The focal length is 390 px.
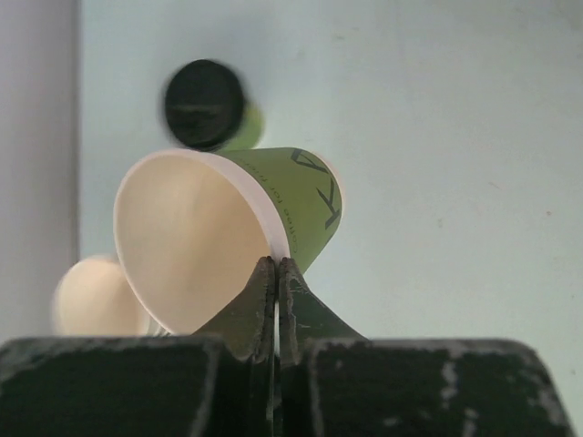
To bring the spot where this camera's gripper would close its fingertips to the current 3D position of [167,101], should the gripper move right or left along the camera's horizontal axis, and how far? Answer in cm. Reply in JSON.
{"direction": "left", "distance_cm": 11.6}

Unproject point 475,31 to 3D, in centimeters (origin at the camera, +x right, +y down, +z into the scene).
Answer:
(19.8, -20.1, 42.2)

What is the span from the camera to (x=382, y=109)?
1.459 ft

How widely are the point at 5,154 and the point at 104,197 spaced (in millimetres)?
130

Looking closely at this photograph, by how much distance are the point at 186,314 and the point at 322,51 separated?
380 millimetres

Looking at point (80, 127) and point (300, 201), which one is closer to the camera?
point (300, 201)

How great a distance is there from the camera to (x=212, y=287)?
193 millimetres

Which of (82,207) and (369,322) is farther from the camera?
(82,207)

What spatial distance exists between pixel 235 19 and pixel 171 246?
39.8cm

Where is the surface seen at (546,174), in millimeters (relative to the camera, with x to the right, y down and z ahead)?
(261, -45, 406)

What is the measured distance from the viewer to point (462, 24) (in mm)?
426

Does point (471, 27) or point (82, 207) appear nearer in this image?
point (471, 27)

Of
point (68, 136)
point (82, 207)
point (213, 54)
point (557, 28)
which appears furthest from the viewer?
point (68, 136)

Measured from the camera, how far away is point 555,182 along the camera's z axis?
0.40m

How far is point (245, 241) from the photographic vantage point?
203 mm

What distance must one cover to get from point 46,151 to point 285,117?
1.168 ft

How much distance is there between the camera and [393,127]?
44.2cm

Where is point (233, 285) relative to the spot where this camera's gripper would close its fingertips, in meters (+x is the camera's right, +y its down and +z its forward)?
(-0.024, 0.015, 0.048)

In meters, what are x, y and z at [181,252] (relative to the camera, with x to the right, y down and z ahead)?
(-0.054, 0.017, 0.190)

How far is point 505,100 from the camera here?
415 millimetres

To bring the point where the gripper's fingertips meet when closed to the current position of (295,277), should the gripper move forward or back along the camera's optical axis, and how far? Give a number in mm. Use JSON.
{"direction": "back", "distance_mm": 28}

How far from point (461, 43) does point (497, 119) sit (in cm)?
9.2

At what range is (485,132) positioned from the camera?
41.9cm

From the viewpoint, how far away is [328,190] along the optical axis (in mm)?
201

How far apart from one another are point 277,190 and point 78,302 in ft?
0.83

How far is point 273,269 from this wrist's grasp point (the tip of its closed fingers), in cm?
1.8

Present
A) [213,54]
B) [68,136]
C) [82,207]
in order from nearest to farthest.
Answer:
[213,54] → [82,207] → [68,136]
